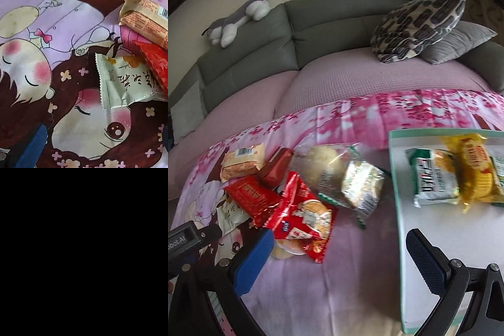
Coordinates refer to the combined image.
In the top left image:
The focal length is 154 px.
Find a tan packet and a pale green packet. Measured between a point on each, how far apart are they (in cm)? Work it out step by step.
Tan packet: at (151, 20), depth ≈ 18.4 cm
Pale green packet: at (124, 81), depth ≈ 17.0 cm
Difference in the image plane ≈ 8.9 cm
Depth difference = 18.4 − 17.0 = 1.4 cm
Total distance = √(difference in the image plane² + depth difference²) = √(8.9² + 1.4²) = 9.0 cm
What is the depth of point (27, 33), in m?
0.181
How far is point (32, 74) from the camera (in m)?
0.171
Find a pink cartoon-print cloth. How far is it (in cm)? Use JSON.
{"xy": [9, 66], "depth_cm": 16.7}
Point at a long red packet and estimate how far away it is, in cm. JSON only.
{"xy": [167, 83], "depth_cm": 16.0}
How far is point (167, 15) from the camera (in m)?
0.188
